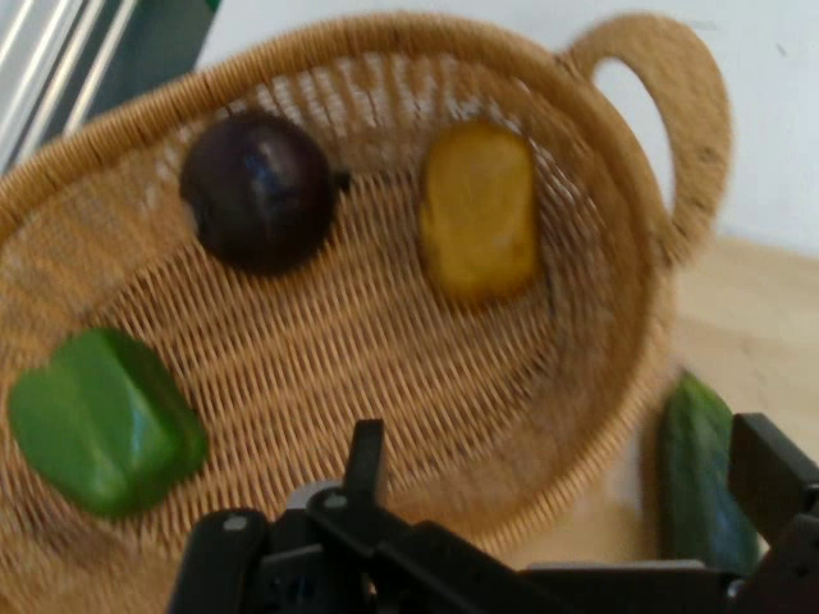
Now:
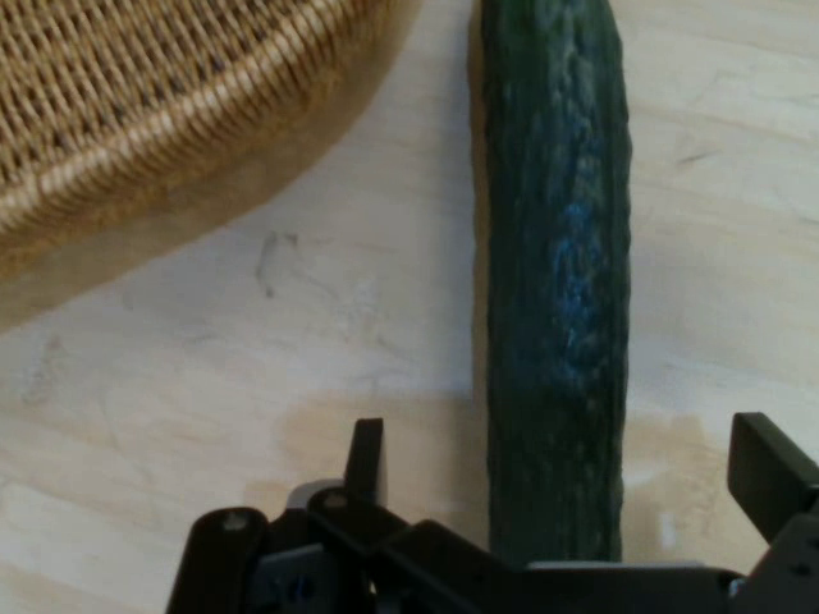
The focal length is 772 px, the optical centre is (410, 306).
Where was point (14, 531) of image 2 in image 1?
out of view
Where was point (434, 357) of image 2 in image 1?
out of view
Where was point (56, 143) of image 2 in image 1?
hidden
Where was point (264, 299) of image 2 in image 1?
out of view
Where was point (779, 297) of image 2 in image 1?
out of view
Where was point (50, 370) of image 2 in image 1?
out of view
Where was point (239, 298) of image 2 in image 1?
out of view
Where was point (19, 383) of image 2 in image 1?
out of view
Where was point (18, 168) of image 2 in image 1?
hidden
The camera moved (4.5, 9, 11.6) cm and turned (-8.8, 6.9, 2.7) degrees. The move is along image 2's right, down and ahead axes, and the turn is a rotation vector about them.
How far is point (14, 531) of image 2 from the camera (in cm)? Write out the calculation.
In image 1: out of view, so can't triangulate
Estimated depth ≈ 24.5 cm
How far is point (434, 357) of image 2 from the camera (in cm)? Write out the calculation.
In image 1: out of view, so can't triangulate
Estimated depth ≈ 23.6 cm
